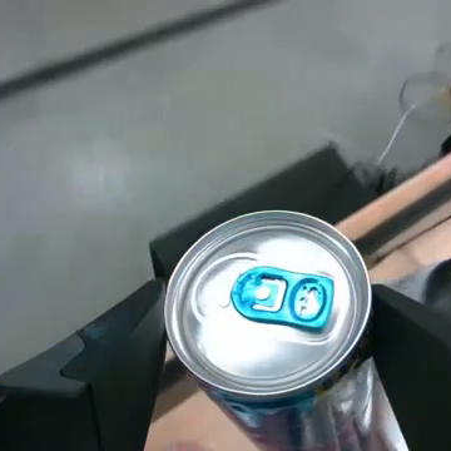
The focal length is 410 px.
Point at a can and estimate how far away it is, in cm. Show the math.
Pixel: (269, 290)
Opposite edges: (167, 330), (367, 330)
Span in the image = 367 - 167 = 200 px
True span ≈ 4.5 cm
Depth = focal length · true span / span in the image = 410 · 4.5 / 200 = 9.2 cm
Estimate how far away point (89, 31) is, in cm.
150.2
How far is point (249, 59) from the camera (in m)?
1.54
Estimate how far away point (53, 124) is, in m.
1.35
